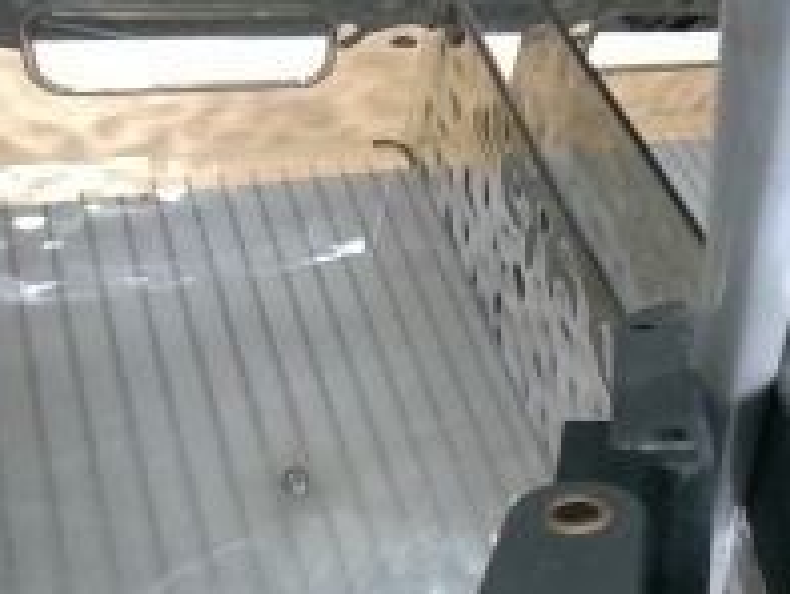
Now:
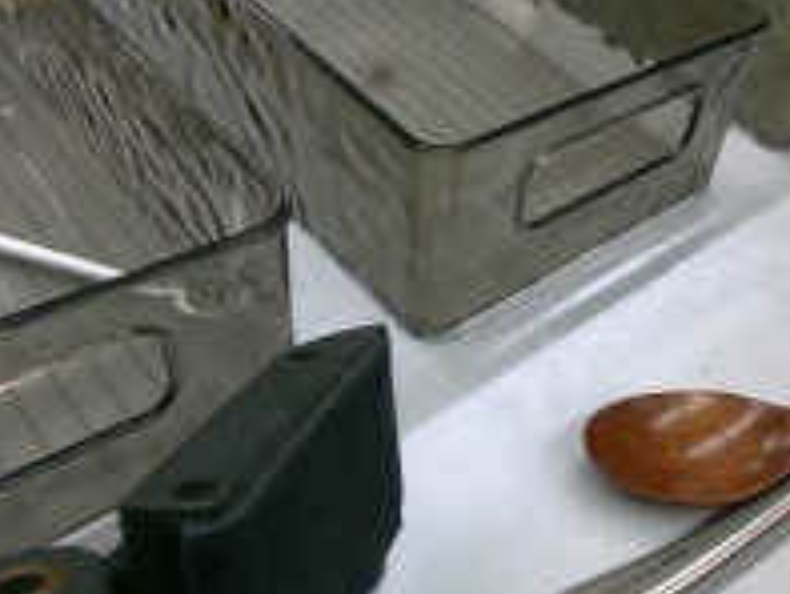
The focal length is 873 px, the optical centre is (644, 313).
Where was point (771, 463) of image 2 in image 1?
out of view
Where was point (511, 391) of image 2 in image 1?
out of view
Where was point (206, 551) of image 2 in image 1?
on the gripper
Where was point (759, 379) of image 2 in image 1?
out of view
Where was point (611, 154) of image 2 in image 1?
out of view
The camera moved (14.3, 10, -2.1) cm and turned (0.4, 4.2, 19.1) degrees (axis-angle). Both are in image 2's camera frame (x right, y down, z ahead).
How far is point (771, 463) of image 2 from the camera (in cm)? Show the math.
Match in image 1: out of view, so can't triangulate
Depth by eye ≈ 25.5 cm
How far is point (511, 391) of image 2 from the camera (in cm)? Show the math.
Match in image 1: out of view, so can't triangulate
Depth by eye ≈ 27.3 cm
